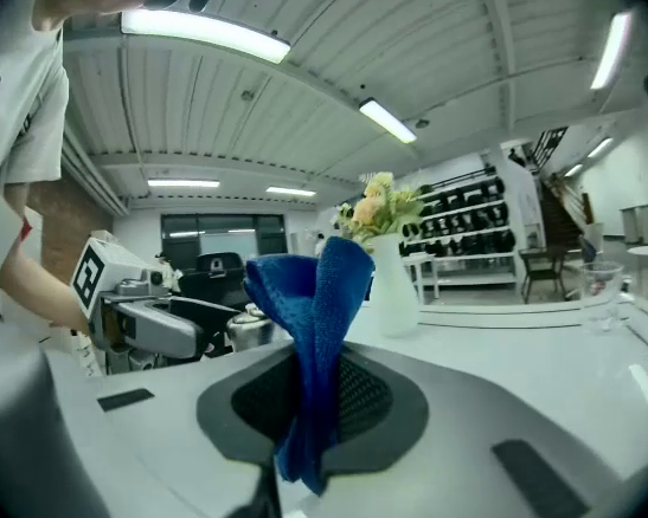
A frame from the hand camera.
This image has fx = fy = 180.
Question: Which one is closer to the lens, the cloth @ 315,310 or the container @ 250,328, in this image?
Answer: The cloth.

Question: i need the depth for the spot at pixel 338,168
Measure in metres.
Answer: Approximately 3.588m.

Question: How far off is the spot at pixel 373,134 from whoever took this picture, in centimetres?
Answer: Approximately 249.5cm.

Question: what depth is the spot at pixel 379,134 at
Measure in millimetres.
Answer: Approximately 2492mm.

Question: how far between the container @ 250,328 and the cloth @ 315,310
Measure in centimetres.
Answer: Approximately 9.1cm.

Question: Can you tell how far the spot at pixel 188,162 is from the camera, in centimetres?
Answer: Approximately 216.3cm.

